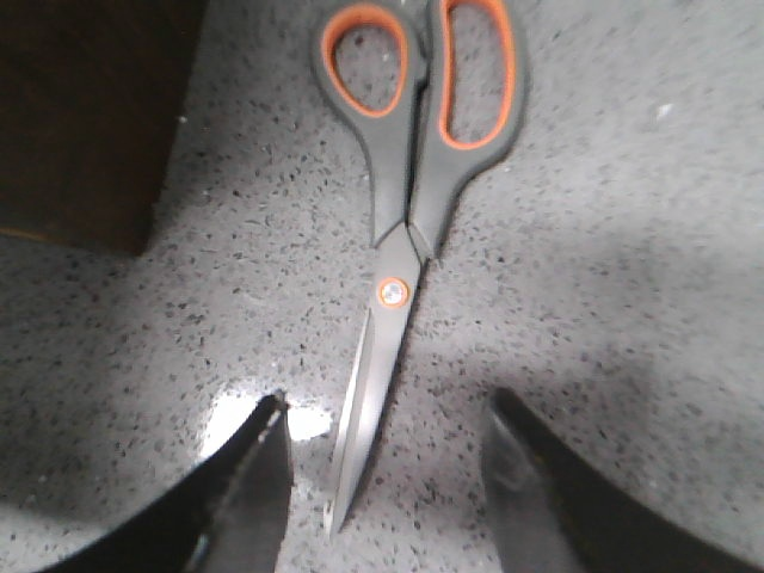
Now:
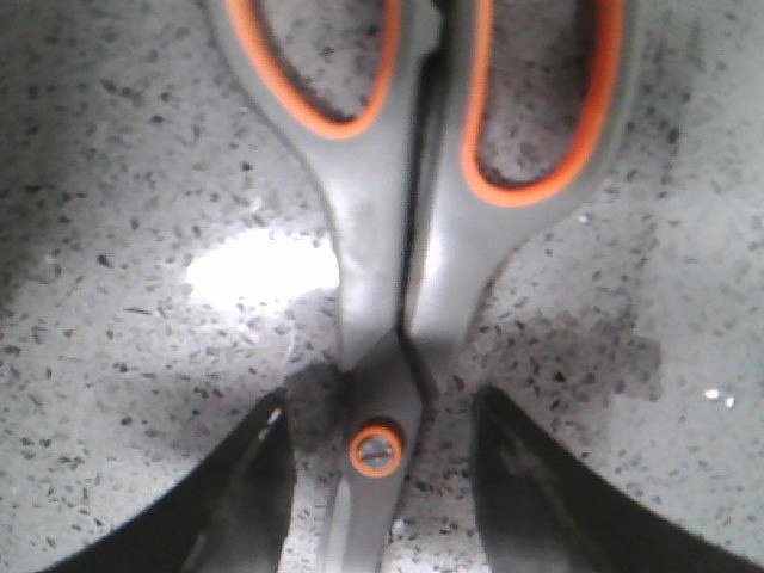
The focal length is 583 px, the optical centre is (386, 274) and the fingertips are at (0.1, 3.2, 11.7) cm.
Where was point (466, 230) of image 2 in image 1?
[441, 164]
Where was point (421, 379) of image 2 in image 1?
[418, 250]
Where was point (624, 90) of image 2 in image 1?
[519, 96]
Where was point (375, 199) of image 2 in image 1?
[393, 149]
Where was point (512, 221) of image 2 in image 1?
[466, 158]
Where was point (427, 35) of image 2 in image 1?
[420, 71]
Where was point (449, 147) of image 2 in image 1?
[431, 122]
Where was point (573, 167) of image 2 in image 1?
[497, 130]
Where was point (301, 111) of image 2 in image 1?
[356, 105]
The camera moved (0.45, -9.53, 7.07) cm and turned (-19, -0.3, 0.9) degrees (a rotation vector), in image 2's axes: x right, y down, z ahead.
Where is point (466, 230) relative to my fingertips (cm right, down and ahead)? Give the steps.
Match in image 1: (441, 164)
Lens distortion: small
With the camera's turn undone = (441, 164) rotated by (19, 0.3, -0.9) degrees = (448, -60)
Parallax in y = -60 − 230 = -290 px
Pixels from centre = -60 − 274 = -334 px
Depth = (focal length × move down − pixels from centre × move ahead) / parallax = (583 × (-9.53) − (-334) × 7.07) / (-290) = (-5555.99 − (-2361.38)) / (-290) = -3194.61 / (-290) = 11.0 cm
Right of the camera = (x − centre x) × depth / focal length = (466 − 386) × 11.0 / 583 = 1.5 cm
Down from the camera = (y − centre y) × depth / focal length = (230 − 274) × 11.0 / 583 = -0.8 cm
From the fingertips = (right, down, depth) − fingertips = (1.5, -0.8, 11.0) − (0.1, 3.2, 11.7) = (1.4, -4.0, -0.7) cm
Between the fingers? no
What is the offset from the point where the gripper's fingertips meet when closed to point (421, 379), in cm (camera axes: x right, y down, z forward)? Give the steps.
Match in image 1: (418, 250)
Lens distortion: small
With the camera's turn undone = (418, 250) rotated by (19, 0.3, -0.9) degrees = (422, 45)
Parallax in y = 45 − 379 = -334 px
Pixels from centre = 45 − 274 = -229 px
Depth = (focal length × move down − pixels from centre × move ahead) / parallax = (583 × (-9.53) − (-229) × 7.07) / (-334) = (-5555.99 − (-1619.03)) / (-334) = -3936.96 / (-334) = 11.8 cm
Right of the camera = (x − centre x) × depth / focal length = (421 − 386) × 11.8 / 583 = 0.7 cm
Down from the camera = (y − centre y) × depth / focal length = (379 − 274) × 11.8 / 583 = 2.1 cm
From the fingertips = (right, down, depth) − fingertips = (0.7, 2.1, 11.8) − (0.1, 3.2, 11.7) = (0.6, -1.1, 0.1) cm
Between the fingers? yes
